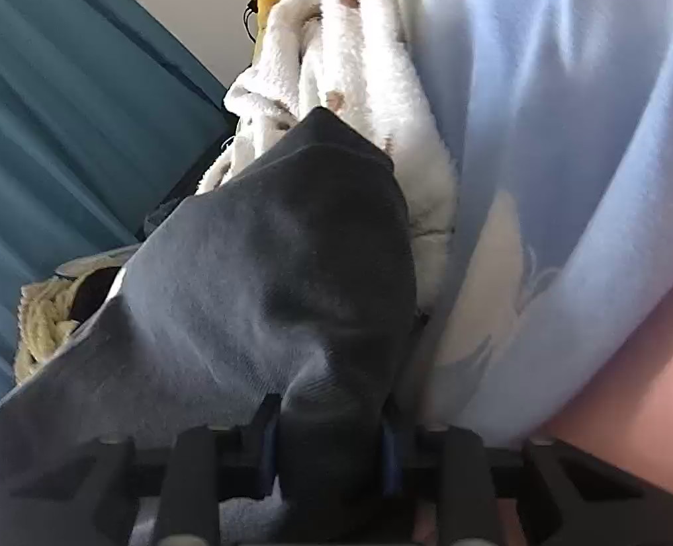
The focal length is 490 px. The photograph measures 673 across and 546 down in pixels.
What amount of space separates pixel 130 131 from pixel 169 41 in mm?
415

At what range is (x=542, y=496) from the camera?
69mm

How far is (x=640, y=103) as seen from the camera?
121 mm

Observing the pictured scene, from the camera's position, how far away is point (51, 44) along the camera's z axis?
1.490 metres

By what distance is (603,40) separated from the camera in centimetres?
13.1

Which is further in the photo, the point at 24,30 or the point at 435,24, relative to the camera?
the point at 24,30

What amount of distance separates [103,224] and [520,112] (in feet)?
5.656

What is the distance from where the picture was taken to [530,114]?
5.94 inches

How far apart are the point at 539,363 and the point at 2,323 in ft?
5.884

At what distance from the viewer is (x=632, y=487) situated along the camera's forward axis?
0.064 meters

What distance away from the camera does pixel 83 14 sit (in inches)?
60.94

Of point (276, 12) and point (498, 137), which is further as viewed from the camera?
point (276, 12)

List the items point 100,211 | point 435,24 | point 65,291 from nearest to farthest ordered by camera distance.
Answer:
point 435,24 → point 65,291 → point 100,211

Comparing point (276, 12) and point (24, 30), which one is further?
point (24, 30)

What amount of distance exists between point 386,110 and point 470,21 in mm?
54

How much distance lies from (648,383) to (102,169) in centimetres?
182.9

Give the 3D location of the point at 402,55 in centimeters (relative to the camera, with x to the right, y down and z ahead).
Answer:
(2.8, -9.4, 19.7)

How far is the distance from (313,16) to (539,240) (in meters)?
0.246

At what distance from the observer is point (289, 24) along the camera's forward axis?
307 mm

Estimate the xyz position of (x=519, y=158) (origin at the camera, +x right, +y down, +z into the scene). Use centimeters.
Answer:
(5.9, -3.7, 14.9)

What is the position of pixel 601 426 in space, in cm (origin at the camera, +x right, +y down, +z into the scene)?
(6.0, 3.4, 9.6)

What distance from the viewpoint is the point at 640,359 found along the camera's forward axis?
95mm

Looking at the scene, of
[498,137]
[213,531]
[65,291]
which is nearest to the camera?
[213,531]
